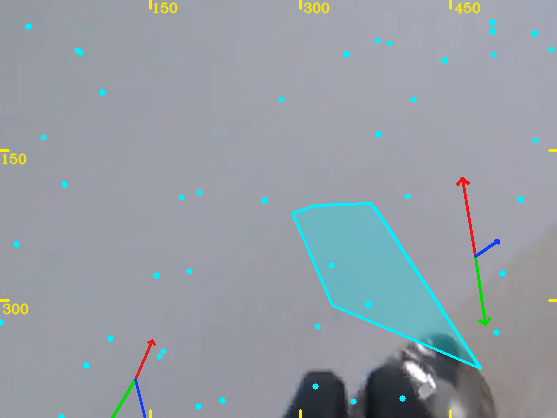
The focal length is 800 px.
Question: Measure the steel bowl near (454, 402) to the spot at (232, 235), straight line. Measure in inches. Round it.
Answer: 12

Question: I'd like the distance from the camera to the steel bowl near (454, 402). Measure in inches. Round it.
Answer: 20

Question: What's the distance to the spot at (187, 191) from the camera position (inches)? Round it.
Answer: 29

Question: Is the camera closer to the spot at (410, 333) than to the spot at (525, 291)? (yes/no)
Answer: No

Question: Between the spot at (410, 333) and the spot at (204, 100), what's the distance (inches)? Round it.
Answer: 12

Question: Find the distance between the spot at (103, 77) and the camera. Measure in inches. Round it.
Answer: 27

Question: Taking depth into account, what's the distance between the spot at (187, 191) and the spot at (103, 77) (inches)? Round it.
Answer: 5

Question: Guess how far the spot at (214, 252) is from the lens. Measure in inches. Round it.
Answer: 30

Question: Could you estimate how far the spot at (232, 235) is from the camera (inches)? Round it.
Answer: 29

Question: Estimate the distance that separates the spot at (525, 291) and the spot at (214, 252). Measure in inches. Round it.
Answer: 11

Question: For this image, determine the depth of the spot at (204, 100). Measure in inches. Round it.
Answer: 27

